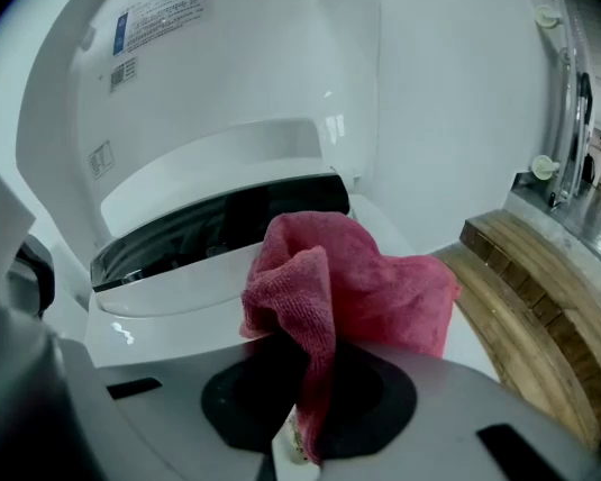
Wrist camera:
how far is the seat @ <189, 291> from the cloth @ <357, 287> in real life
Answer in millimetres.

128 mm

Need depth of the seat @ <189, 291> from the camera. Answer in millimetres.

121 mm

What's the distance to the cloth @ <357, 287> from the camera position in millimetres?

96 mm

